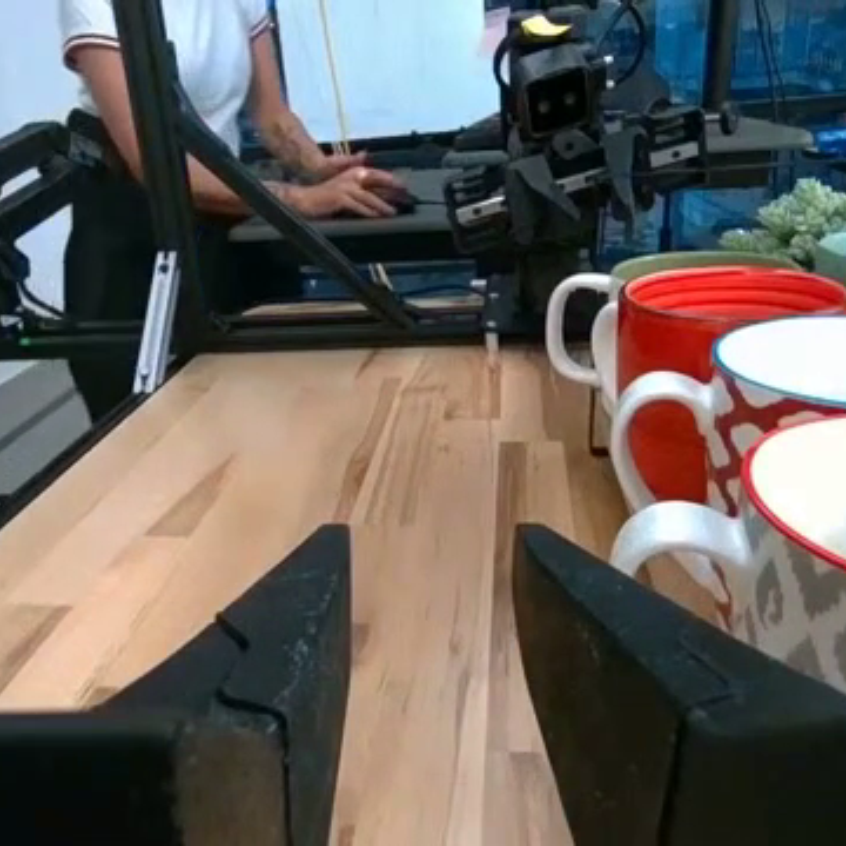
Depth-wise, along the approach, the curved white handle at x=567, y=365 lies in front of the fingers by 35.8 centimeters.
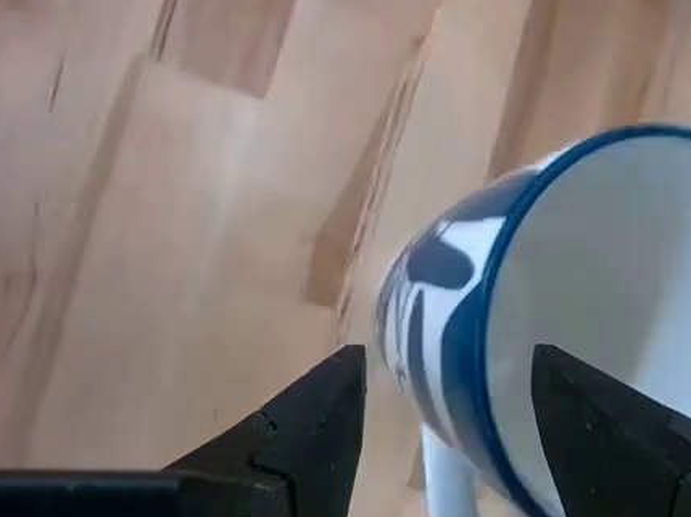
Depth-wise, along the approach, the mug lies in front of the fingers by 1.9 centimeters.
